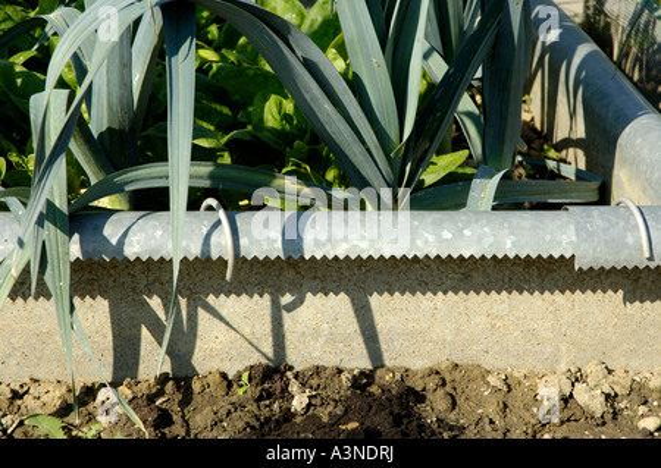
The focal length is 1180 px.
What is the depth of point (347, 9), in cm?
159.8
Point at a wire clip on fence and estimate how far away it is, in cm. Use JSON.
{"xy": [226, 232], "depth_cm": 156.1}
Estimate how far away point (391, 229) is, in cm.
157.8
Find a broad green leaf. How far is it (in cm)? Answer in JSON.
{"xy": [196, 179], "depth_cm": 164.8}
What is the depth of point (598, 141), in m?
1.988
